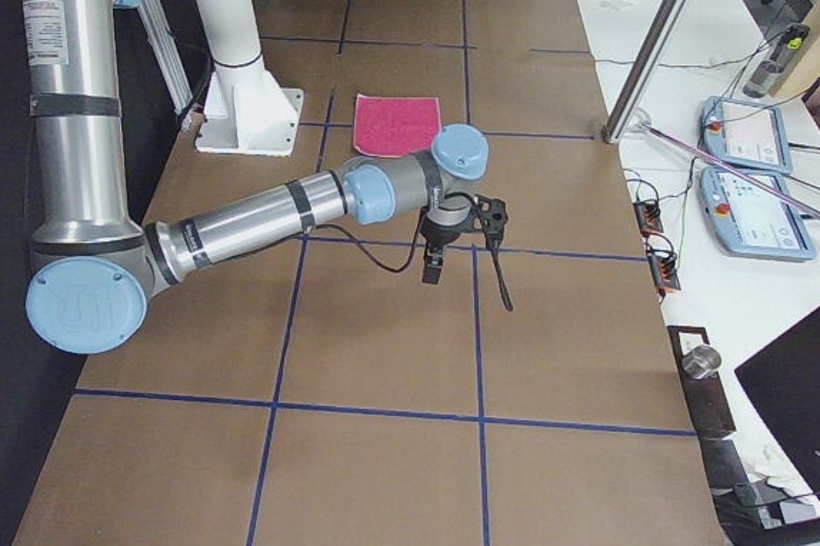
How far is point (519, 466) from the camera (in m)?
0.956
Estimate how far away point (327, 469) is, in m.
0.953
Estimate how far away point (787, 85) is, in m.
1.679
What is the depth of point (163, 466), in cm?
95.6
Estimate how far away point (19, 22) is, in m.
0.895
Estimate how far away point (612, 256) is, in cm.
121.8
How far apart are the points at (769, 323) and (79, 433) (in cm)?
150.8
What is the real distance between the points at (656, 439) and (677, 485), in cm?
8.1
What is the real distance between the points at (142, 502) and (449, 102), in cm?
124.4
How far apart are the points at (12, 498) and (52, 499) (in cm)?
16.4
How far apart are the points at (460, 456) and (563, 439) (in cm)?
19.6
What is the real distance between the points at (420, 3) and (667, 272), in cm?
121.6
